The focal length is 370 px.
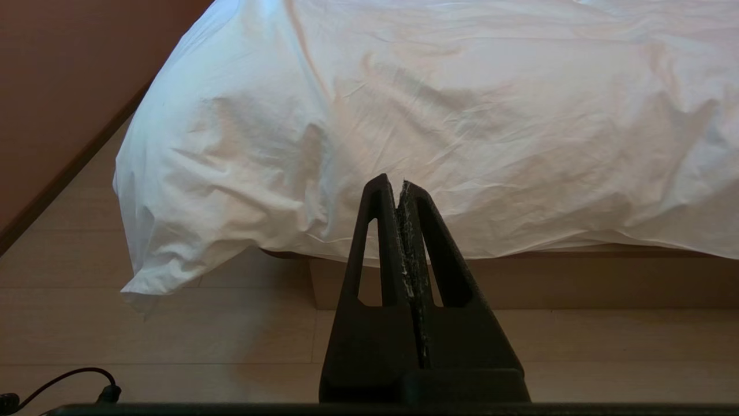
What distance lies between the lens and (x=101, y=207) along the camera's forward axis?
1.126m

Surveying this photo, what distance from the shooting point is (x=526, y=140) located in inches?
18.07

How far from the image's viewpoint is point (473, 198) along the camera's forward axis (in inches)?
18.65

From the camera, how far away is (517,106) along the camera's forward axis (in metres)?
0.459

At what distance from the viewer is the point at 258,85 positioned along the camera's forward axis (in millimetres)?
470

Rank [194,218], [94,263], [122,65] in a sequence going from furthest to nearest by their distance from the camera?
1. [122,65]
2. [94,263]
3. [194,218]

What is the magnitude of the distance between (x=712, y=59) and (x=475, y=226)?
1.244 ft

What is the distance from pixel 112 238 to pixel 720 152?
1.305 m

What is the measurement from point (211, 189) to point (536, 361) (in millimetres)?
777

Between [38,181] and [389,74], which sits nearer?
[389,74]

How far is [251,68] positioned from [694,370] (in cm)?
108.6

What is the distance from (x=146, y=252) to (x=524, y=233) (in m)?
0.521

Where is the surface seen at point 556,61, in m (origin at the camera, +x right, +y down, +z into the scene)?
(0.241, -0.193, 0.483)

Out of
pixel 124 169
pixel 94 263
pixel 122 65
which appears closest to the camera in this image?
pixel 124 169

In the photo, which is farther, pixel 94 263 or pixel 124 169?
pixel 94 263

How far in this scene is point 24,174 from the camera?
106.8 centimetres

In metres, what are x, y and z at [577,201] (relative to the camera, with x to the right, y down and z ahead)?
(0.266, -0.012, 0.482)

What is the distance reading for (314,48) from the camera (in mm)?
489

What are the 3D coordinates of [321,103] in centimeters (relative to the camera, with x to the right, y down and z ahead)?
(-6.1, -13.0, 45.6)

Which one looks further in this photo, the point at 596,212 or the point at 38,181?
the point at 38,181

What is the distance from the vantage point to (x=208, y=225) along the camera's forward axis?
1.501ft

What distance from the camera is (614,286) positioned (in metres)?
0.849

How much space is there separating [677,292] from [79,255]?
1516 millimetres
